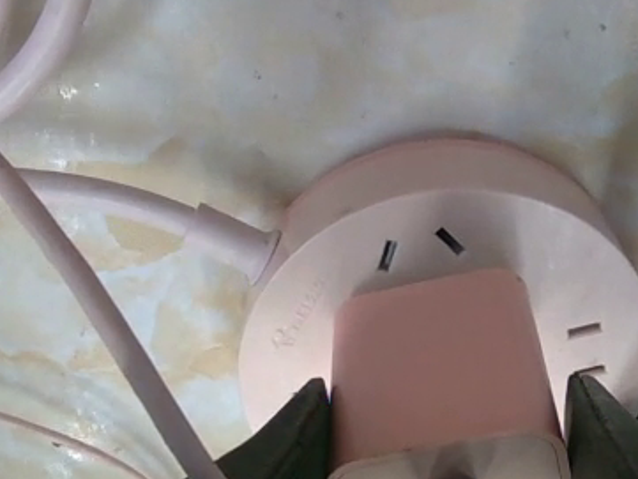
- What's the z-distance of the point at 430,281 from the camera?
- ~6.1 in
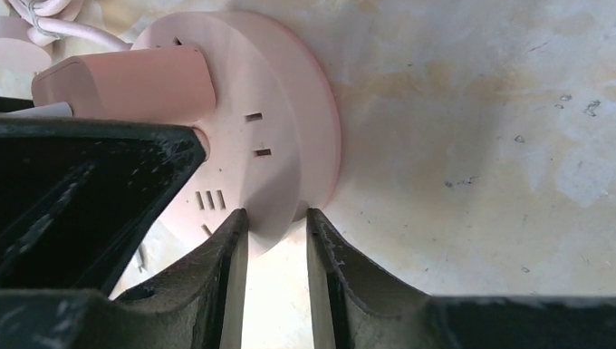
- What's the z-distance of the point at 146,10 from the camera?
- ~7.3 in
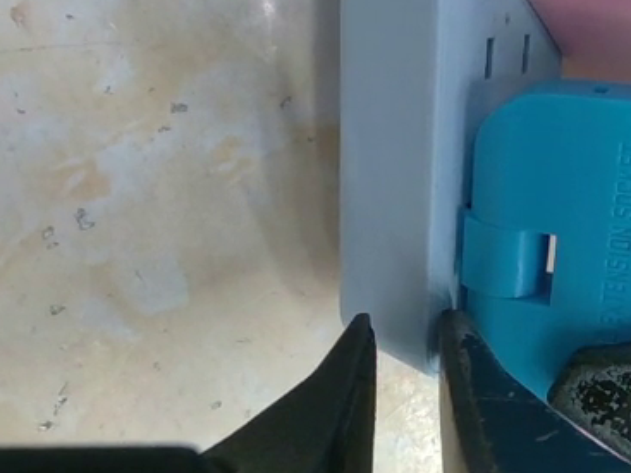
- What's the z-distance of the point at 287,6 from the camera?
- ~6.0 in
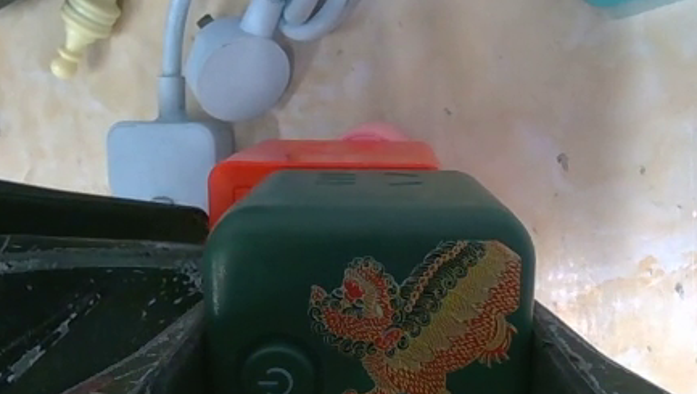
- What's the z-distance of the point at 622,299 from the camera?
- ~9.0 in
